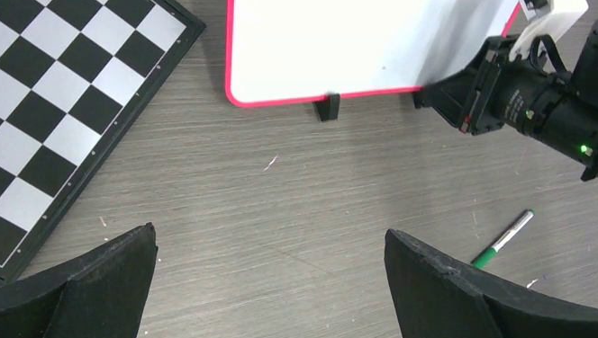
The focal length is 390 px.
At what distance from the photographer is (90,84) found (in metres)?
0.361

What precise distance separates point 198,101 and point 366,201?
0.237 metres

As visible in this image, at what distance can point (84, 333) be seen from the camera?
89 millimetres

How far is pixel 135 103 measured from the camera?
37.6cm

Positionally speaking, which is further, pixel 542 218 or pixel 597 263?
pixel 597 263

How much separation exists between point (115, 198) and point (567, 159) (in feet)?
2.224

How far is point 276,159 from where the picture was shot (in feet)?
1.477

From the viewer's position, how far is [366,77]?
1.497 feet

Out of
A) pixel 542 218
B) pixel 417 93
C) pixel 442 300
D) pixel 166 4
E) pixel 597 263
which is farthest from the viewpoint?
pixel 597 263

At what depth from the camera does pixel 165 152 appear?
40.1 cm

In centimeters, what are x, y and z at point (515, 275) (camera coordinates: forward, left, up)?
(58.3, -31.8, -15.8)

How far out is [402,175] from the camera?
51.9 cm

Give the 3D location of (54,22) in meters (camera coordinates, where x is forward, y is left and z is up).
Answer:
(0.355, 0.229, 0.138)

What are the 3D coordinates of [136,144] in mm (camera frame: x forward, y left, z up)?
(390, 167, 25)

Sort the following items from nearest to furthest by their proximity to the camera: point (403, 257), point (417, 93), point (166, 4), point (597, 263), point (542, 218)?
point (403, 257), point (166, 4), point (417, 93), point (542, 218), point (597, 263)

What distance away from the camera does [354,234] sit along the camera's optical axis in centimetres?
48.1

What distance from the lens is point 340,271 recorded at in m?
0.468

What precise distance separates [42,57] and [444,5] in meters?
0.399

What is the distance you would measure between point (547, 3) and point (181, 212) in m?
0.394

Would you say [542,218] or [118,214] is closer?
[118,214]

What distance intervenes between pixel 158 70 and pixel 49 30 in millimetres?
102

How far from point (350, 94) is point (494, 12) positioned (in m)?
0.178

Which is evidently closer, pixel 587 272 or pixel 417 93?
pixel 417 93
